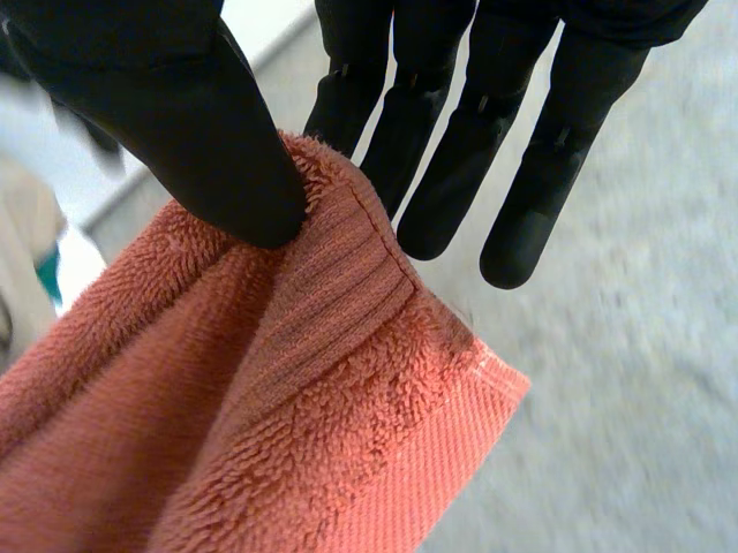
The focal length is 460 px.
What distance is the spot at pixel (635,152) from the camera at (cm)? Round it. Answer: 59 cm.
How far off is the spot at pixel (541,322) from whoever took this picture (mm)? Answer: 589 mm.
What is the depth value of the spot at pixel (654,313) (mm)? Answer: 547 mm.
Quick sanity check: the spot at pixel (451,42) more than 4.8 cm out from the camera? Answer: Yes.
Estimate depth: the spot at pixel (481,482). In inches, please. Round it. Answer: 22 in.
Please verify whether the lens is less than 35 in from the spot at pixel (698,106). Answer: Yes.
